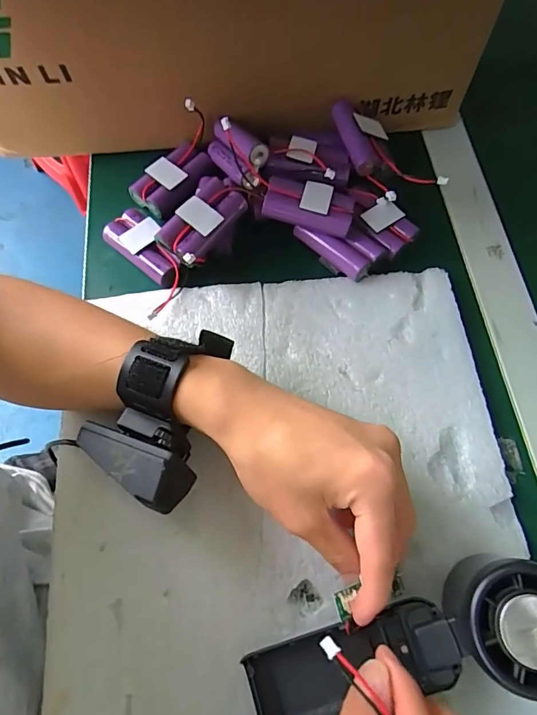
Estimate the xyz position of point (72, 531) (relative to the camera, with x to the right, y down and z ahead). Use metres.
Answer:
(-0.118, 0.105, 0.267)

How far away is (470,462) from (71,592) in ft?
0.826

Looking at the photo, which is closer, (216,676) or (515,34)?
(216,676)

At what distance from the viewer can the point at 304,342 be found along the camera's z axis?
1.033 feet

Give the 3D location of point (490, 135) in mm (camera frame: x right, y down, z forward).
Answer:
(331, -331, 664)

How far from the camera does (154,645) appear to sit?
24.5 centimetres

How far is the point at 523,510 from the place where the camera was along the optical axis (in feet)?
0.926

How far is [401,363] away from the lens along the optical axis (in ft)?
1.011

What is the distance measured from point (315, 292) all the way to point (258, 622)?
218 mm

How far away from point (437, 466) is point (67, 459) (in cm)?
23.5

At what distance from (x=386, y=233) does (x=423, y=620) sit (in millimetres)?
259

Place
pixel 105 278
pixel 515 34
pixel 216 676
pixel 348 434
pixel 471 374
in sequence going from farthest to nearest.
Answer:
pixel 515 34, pixel 105 278, pixel 471 374, pixel 216 676, pixel 348 434

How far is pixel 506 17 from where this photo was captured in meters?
0.561

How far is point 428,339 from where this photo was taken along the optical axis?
1.032ft

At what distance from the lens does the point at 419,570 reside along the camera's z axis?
256 millimetres

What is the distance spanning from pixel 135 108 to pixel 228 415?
0.271 meters

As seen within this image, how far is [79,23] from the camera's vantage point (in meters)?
0.286

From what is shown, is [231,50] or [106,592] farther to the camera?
[231,50]

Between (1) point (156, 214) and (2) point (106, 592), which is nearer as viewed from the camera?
(2) point (106, 592)

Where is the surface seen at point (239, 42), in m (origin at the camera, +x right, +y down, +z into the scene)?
(-0.020, -0.220, 0.312)

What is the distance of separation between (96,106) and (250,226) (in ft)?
0.491

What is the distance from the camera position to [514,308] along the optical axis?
0.340 metres

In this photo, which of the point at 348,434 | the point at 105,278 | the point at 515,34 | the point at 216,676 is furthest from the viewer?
the point at 515,34
